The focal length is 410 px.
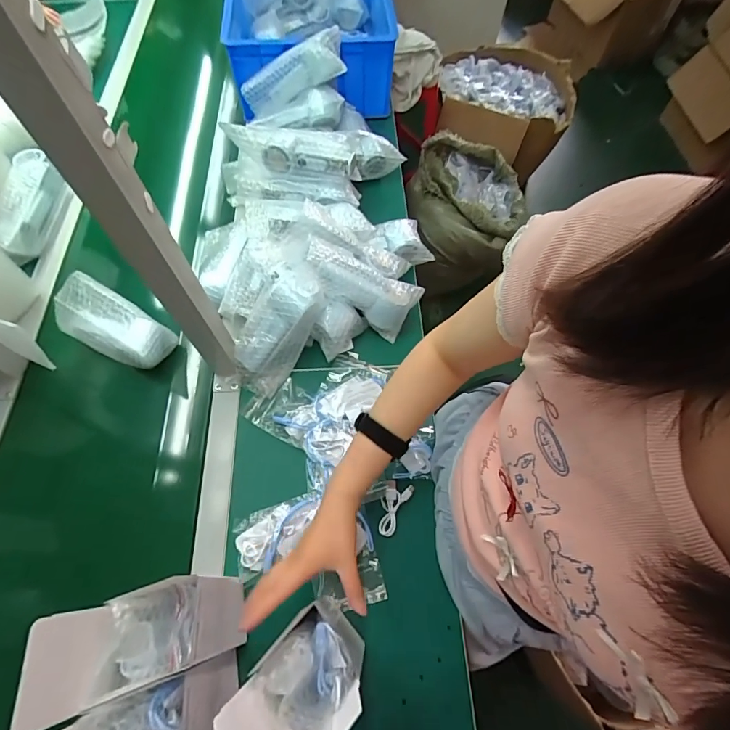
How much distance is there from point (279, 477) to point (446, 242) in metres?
0.95

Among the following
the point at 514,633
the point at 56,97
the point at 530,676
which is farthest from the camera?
the point at 530,676

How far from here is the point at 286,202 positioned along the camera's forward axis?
2.230 ft

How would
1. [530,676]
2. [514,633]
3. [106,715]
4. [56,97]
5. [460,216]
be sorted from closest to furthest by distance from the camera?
[56,97], [106,715], [514,633], [530,676], [460,216]

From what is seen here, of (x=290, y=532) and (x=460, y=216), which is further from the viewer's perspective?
(x=460, y=216)

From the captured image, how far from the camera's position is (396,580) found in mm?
520

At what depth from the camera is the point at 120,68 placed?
107.2 cm

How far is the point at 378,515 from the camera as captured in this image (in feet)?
1.80

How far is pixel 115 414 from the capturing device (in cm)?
84.8

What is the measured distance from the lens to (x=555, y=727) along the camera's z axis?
55.3cm

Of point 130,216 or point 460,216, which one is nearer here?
point 130,216

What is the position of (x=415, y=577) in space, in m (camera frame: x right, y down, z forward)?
(0.065, 0.276, 0.524)

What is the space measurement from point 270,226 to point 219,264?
10.7cm

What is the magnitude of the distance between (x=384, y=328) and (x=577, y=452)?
1.457 ft

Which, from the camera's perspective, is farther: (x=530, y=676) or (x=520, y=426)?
(x=530, y=676)

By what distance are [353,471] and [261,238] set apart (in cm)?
41.6

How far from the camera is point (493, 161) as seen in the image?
1.36 meters

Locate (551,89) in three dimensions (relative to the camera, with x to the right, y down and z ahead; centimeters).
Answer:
(70.7, -104.1, 153.2)

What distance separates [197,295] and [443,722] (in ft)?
1.85

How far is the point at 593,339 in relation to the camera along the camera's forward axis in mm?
197

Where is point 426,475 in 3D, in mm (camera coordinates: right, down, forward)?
(86, 156, 570)

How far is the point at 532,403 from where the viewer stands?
10.54 inches

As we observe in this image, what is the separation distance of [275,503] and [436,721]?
12.26 inches
